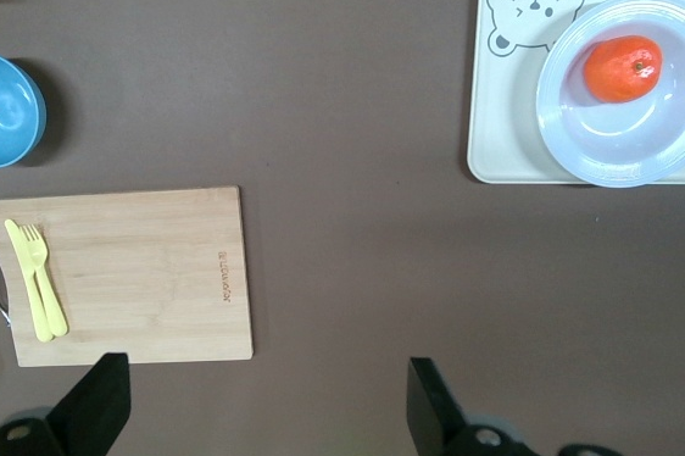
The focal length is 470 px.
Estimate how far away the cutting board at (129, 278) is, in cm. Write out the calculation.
Physical size ≈ 32.4 cm
Endpoints: (7, 285), (245, 272)
Apparent size = √((245 - 7)² + (285 - 272)²) = 238 px
Depth = focal length × physical size / apparent size = 470 × 32.4 / 238 = 64.0 cm
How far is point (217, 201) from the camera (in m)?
0.601
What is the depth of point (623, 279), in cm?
62.3
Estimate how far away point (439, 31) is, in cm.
56.7
